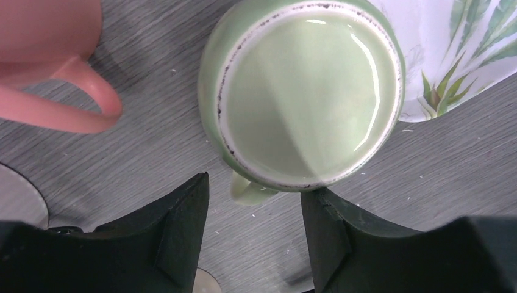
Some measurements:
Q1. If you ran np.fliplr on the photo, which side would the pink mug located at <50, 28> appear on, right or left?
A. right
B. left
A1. A.

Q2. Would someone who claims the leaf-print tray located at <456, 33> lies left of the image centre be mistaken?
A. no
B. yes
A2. B.

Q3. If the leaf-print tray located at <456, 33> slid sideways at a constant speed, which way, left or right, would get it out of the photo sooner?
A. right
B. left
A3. A.

